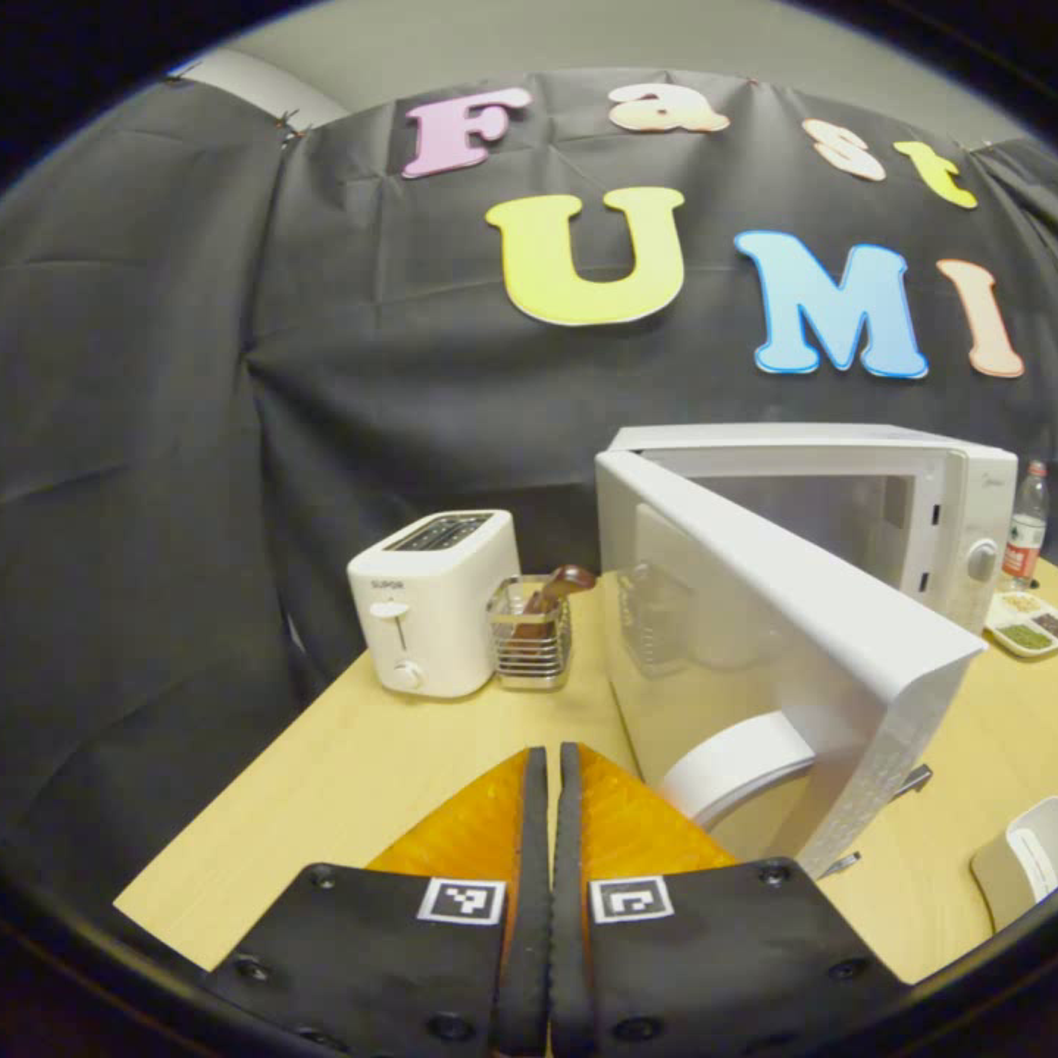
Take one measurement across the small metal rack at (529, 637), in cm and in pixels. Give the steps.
Real size ≈ 8.9 cm
Edges: (489, 634), (570, 630)
Apparent size = √((570 − 489)² + (634 − 630)²) = 81 px
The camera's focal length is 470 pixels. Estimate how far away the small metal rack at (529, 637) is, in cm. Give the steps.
Distance = focal length × real size ÷ apparent size = 470 × 8.9 ÷ 81 = 51.6 cm
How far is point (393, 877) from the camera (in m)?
0.063
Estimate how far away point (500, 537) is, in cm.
57.5
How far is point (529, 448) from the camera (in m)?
0.767
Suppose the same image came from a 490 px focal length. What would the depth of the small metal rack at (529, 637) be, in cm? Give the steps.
Distance = focal length × real size ÷ apparent size = 490 × 8.9 ÷ 81 = 53.8 cm
